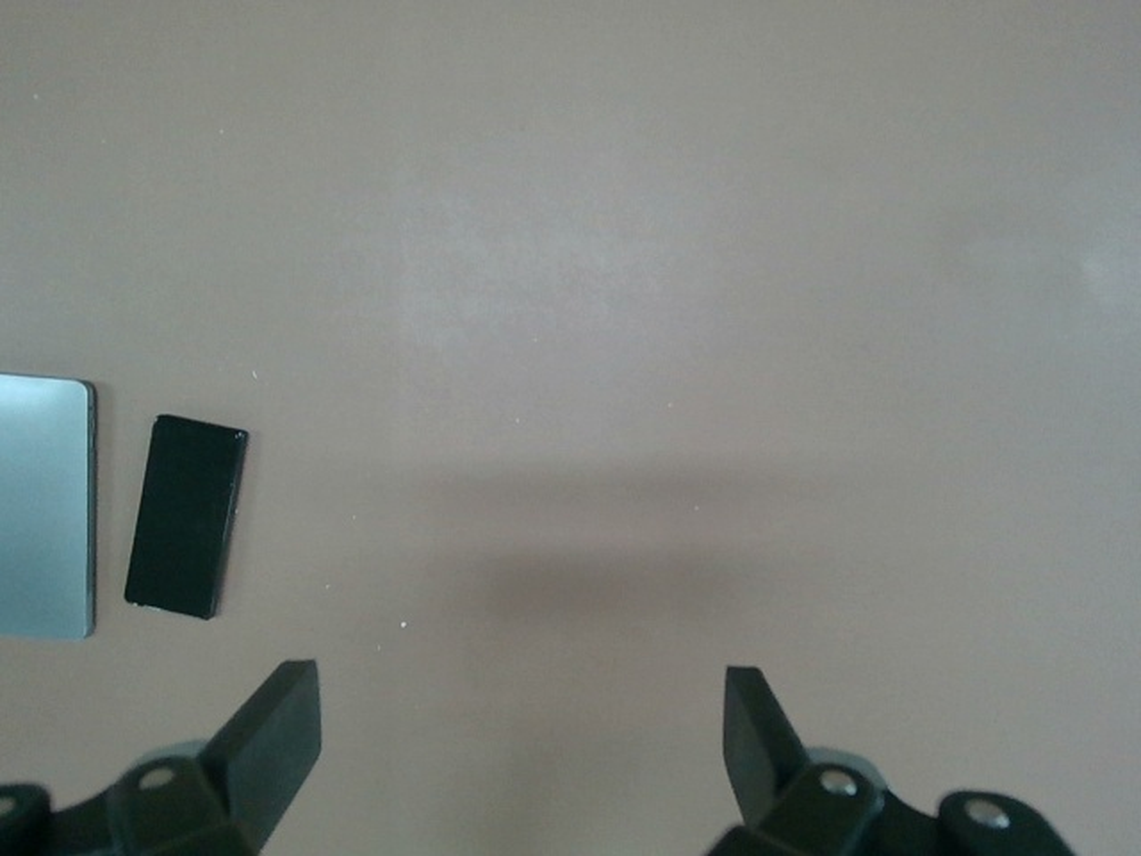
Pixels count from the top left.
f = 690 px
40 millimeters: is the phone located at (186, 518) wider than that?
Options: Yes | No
Yes
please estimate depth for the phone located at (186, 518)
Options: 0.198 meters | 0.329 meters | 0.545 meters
0.545 meters
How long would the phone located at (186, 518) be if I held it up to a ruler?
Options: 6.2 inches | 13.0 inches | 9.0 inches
6.2 inches
